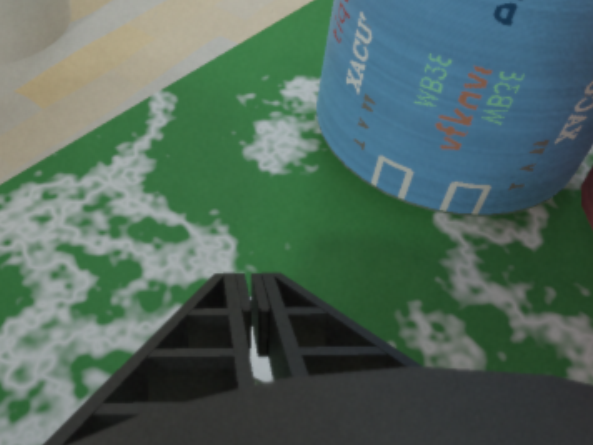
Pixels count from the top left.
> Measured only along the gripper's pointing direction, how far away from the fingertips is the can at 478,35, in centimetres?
1.8 centimetres.
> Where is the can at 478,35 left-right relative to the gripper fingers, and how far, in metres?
About 0.046 metres right.
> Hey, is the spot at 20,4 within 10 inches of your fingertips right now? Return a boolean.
true
